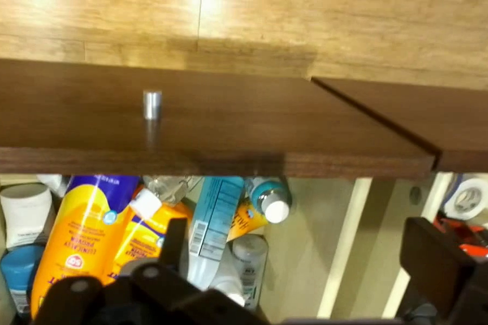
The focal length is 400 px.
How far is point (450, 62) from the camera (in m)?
1.286
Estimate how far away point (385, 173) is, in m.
0.245
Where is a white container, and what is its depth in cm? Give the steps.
Position in the image: (24, 198)
Endpoints: (24, 184), (31, 243)
Apparent span = √((31 - 24)² + (243 - 184)²) = 59 px
True span ≈ 6.0 cm
Distance = focal length · true span / apparent span = 400 · 6.0 / 59 = 40.7 cm
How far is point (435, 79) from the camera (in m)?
1.306
